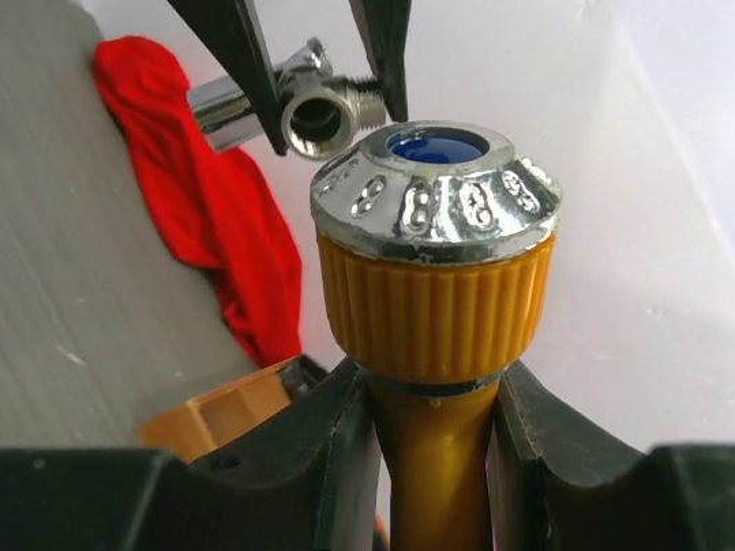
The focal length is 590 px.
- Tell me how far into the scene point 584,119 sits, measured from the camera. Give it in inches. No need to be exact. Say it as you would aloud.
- twenty-eight inches
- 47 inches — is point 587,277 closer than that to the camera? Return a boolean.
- true
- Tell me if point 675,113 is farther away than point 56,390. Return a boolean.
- true
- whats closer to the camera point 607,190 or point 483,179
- point 483,179
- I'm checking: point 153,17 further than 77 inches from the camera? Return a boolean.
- false
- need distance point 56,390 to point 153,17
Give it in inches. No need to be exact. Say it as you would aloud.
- twenty-two inches
